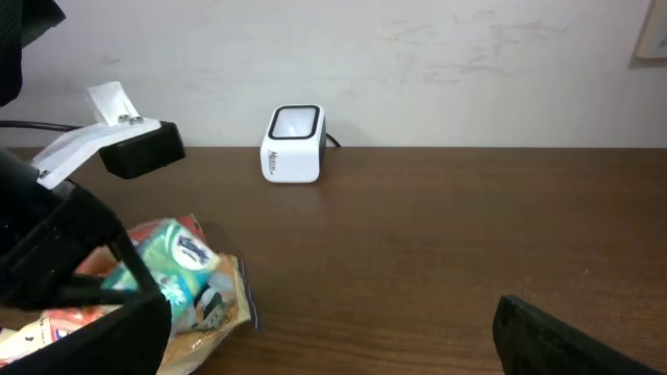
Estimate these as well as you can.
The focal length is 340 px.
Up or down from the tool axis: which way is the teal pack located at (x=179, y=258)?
Down
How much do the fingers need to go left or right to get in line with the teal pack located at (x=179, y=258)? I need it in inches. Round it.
Left by 4 in
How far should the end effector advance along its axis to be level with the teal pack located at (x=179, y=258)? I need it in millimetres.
Approx. 125 mm
